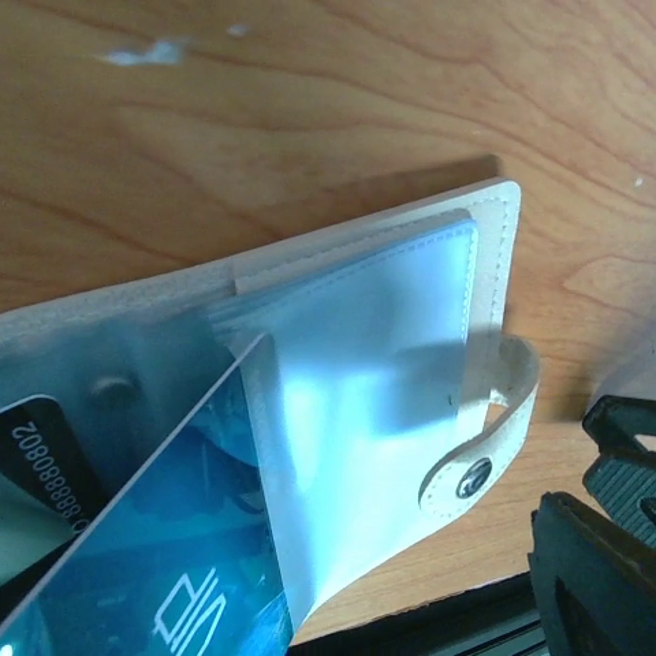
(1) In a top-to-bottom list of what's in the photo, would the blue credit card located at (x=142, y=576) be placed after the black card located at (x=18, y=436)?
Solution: yes
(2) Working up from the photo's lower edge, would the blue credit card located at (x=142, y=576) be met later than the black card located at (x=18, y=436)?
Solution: no
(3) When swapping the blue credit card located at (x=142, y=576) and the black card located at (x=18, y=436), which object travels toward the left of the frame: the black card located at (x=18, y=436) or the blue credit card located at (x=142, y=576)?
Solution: the blue credit card
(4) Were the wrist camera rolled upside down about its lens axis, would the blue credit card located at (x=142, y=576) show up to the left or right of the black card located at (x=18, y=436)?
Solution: left
